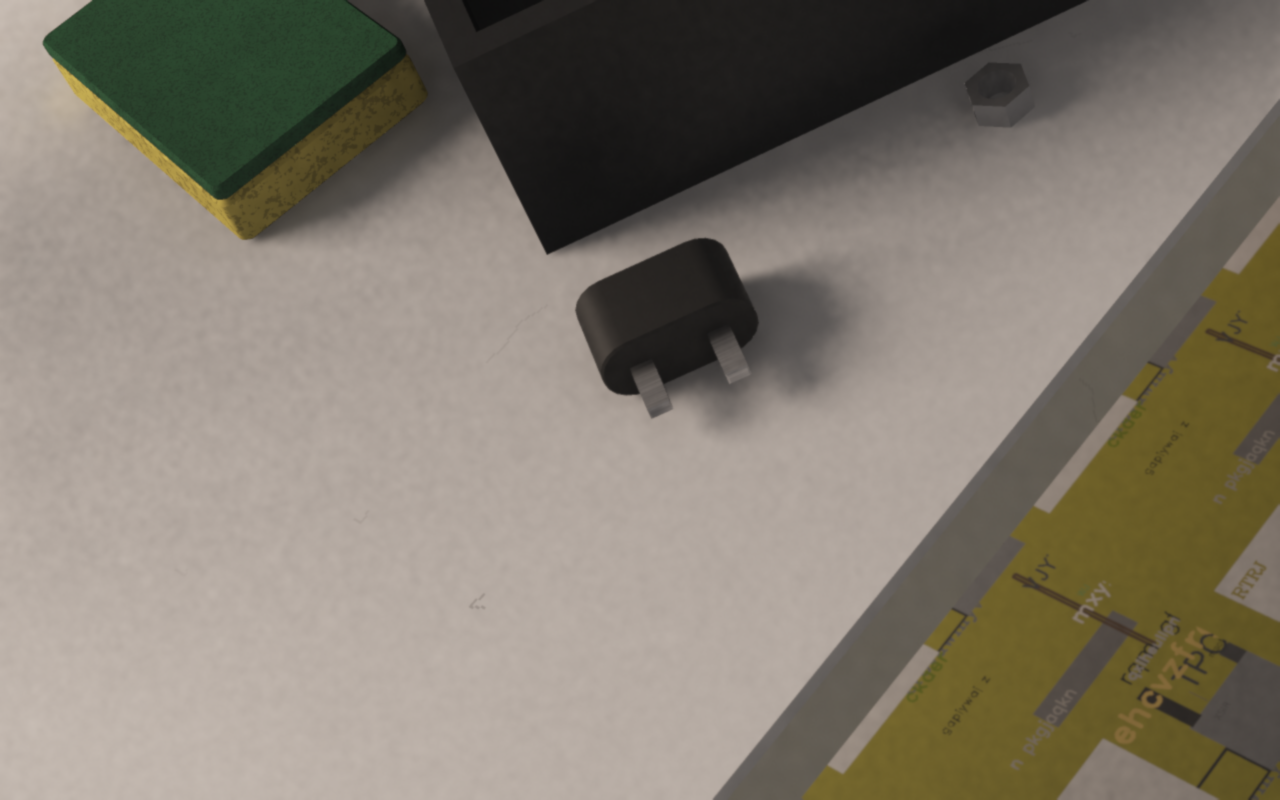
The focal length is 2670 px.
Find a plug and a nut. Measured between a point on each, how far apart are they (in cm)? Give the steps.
Plug: pixel (668, 321), depth ≈ 69.0 cm
Nut: pixel (996, 84), depth ≈ 73.2 cm
Difference across the image ≈ 11.2 cm
Depth difference = 73.2 − 69.0 = 4.2 cm
Total distance = √(difference across the image² + depth difference²) = √(11.2² + 4.2²) = 12.0 cm
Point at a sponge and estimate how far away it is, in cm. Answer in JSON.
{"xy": [239, 92], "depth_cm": 79.4}
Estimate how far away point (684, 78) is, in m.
0.720
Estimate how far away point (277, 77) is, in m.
0.793
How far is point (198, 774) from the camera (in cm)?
67.2
